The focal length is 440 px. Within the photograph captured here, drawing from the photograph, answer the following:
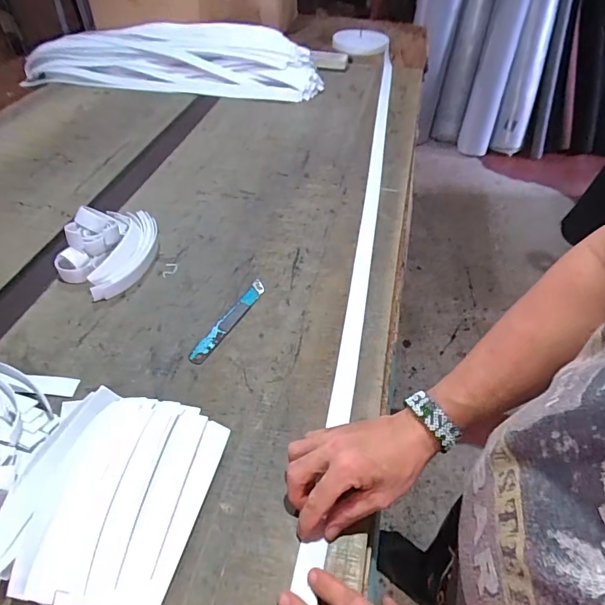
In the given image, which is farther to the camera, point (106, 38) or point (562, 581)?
point (106, 38)

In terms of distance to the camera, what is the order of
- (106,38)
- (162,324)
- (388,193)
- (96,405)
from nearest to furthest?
(96,405)
(162,324)
(388,193)
(106,38)

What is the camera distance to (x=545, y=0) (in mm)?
2153

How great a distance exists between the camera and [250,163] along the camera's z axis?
931 millimetres

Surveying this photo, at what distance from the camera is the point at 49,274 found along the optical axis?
0.66 metres

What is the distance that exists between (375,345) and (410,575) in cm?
81.7

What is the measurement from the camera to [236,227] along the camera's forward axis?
0.78 meters

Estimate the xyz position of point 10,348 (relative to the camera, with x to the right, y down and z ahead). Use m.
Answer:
(-0.390, 0.061, 0.590)

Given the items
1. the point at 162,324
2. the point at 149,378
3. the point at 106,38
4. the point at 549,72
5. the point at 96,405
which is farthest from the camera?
the point at 549,72

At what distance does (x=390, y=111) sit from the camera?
107.0 centimetres

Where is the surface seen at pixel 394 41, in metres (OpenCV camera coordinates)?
(0.295, -0.836, 1.414)

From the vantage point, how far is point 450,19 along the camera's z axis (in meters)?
2.06

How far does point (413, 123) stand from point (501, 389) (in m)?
0.83

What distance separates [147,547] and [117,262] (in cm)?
40.9

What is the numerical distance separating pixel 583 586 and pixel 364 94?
1.21 metres

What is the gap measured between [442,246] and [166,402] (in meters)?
1.72

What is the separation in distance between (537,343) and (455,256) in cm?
165.0

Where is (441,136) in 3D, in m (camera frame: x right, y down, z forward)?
(0.791, -0.943, 2.512)

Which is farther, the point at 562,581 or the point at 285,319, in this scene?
the point at 285,319

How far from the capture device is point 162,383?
54.1cm

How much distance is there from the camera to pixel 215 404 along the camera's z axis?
0.52 m

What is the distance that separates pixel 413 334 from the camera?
165.3cm

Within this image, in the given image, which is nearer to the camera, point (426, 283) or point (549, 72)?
point (426, 283)
